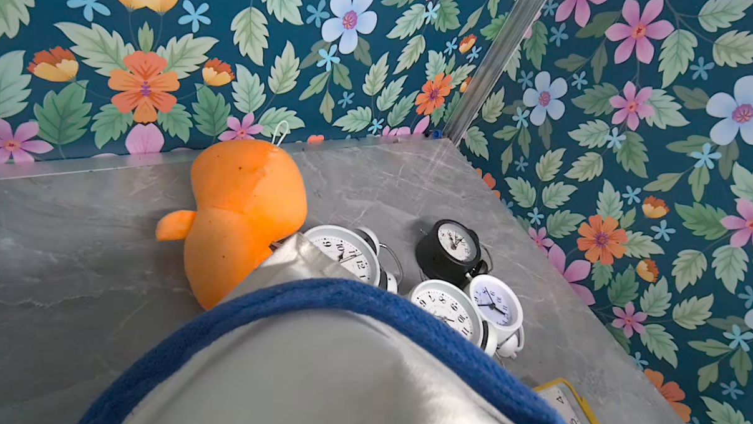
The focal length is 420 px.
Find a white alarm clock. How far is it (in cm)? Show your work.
Location: (439, 298)
Opposite edges: (418, 284), (494, 335)
Span in the image = √((494 − 418)² + (335 − 284)²) = 92 px
True span ≈ 10.9 cm
Distance = focal length × true span / span in the image = 420 × 10.9 / 92 = 49.8 cm
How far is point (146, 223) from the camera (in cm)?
45.3
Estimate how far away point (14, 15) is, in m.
0.358
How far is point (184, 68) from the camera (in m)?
0.477
